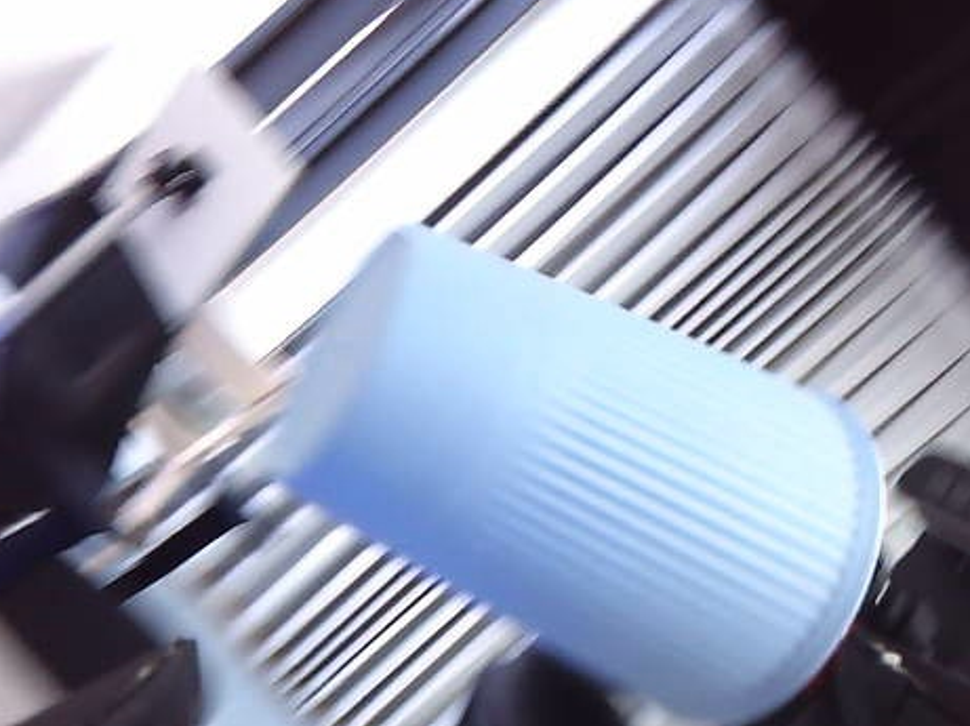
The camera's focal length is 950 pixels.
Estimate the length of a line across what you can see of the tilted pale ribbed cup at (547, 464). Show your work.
Real span: about 13.0 cm
Edges: (303, 354), (859, 605)
Span in pixels = sqrt((859 - 303)^2 + (605 - 354)^2) = 610 px
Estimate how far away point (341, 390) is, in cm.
19.0
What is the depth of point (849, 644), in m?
0.132
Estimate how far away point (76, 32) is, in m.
1.074
